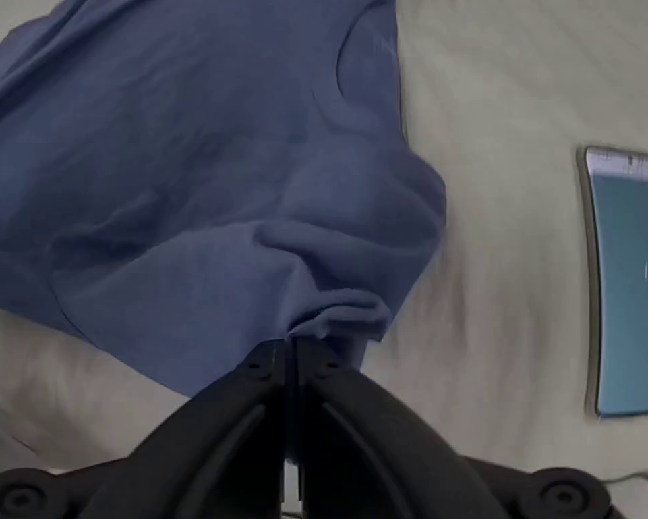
Which of the point at (x=402, y=77) or the point at (x=433, y=306) is the shorter distance from the camera?
Answer:
point at (x=433, y=306)
Please determine how far apart the point at (x=433, y=306) and the point at (x=100, y=455) are. (in cm)
Answer:
20.5
Depth of the point at (x=425, y=89) from the viewer? (in cm)
Answer:
23.8
Let me check the distance from the point at (x=420, y=251) to the point at (x=1, y=401). (in cm)
Answer:
29.8
Could you estimate how far the point at (x=420, y=251) is from the camera? (in cm)
Answer:
19.2
How far off is the point at (x=1, y=401) from whoever took this picture? (in cm)
Answer:
20.1
